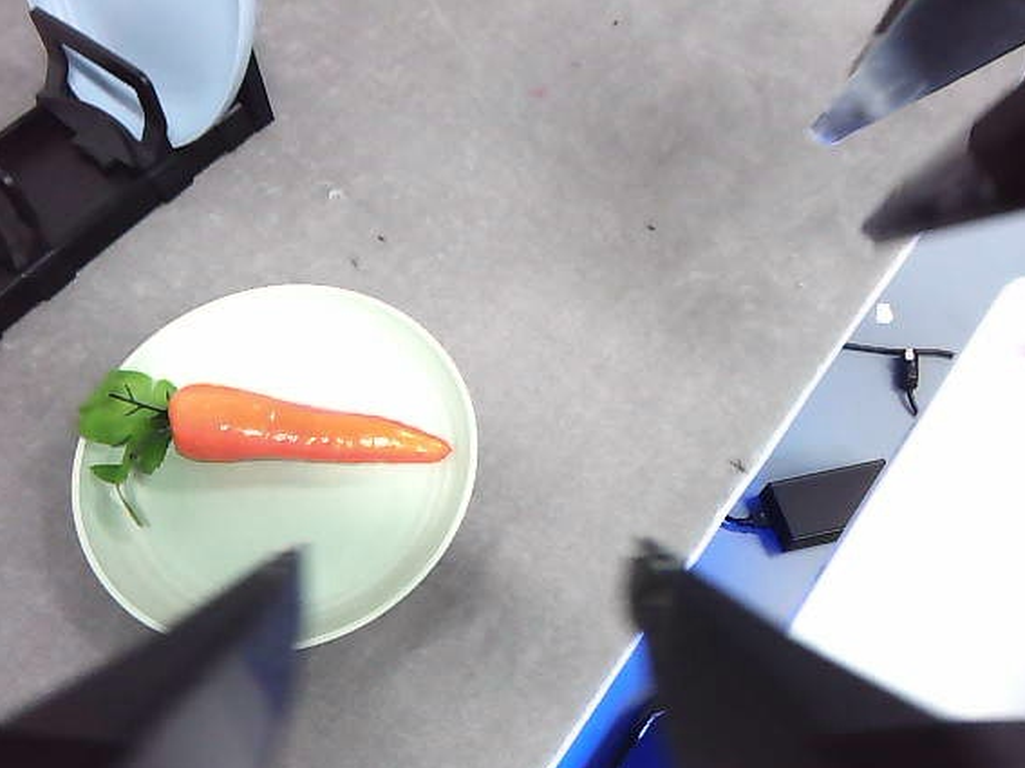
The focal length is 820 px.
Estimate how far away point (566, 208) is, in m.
0.506
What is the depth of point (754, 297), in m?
0.473
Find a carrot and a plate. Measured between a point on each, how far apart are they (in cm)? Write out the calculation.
Carrot: pixel (221, 423), depth ≈ 40.7 cm
Plate: pixel (373, 526), depth ≈ 41.4 cm
Offset across the image ≈ 9.1 cm
Depth offset = 41.4 - 40.7 = 0.7 cm
Straight-line distance = √(offset across the image² + depth offset²) = √(9.1² + 0.7²) = 9.1 cm
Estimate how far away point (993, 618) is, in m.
0.375
